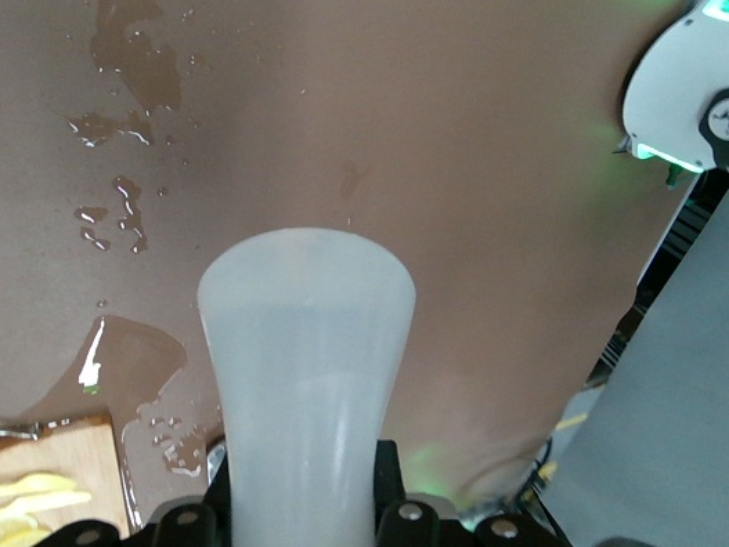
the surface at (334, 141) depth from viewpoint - 475mm
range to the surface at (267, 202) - 482mm
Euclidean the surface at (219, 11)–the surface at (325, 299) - 325mm
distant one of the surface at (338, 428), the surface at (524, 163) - the surface at (524, 163)
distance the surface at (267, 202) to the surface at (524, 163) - 300mm
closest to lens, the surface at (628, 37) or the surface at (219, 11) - the surface at (219, 11)
